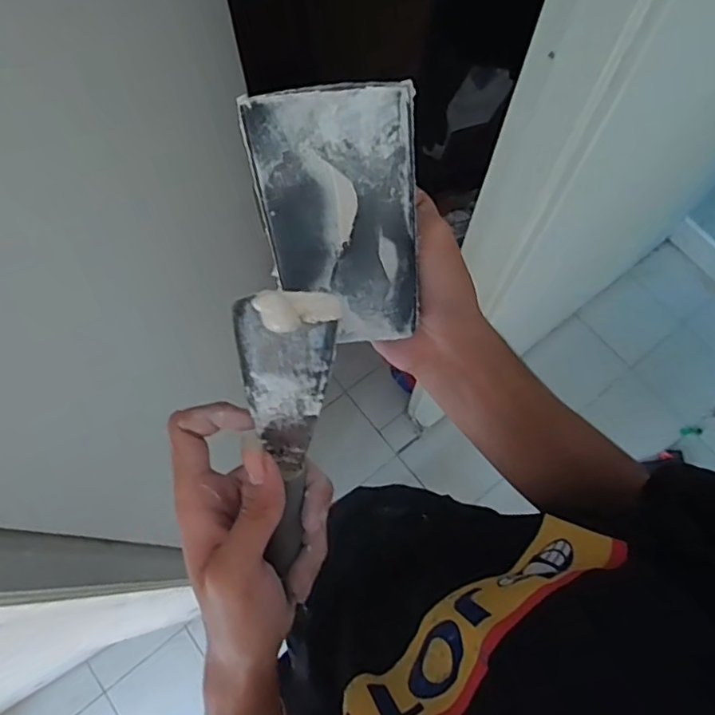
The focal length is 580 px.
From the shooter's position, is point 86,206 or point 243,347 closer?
point 243,347

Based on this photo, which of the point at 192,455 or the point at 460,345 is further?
the point at 460,345

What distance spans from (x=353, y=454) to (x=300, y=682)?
0.919m

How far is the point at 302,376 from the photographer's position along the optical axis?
10.64 inches

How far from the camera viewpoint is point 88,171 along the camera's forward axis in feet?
2.475

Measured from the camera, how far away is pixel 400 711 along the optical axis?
0.316 m

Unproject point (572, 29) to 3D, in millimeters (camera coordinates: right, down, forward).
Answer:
(213, -325, 579)

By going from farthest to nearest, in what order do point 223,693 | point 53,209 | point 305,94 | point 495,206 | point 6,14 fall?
1. point 495,206
2. point 53,209
3. point 6,14
4. point 223,693
5. point 305,94

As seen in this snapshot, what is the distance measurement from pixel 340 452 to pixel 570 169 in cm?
93.3

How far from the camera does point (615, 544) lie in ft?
1.048

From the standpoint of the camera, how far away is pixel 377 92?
25.6 centimetres

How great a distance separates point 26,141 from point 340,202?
2.007ft

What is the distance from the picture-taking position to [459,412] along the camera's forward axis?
1.235ft

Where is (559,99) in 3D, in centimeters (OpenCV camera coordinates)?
(22.4, -28.5, 64.6)

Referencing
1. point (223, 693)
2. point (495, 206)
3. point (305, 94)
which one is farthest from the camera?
point (495, 206)

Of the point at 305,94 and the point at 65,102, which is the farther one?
the point at 65,102

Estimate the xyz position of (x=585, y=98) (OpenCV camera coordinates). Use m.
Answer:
(0.240, -0.273, 0.617)

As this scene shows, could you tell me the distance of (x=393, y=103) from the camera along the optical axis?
259 mm

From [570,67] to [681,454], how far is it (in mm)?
1855

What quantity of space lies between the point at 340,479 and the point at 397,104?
129.0 cm

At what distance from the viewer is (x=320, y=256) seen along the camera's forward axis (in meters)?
0.296

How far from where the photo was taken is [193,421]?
0.299 meters

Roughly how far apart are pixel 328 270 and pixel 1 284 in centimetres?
59.1
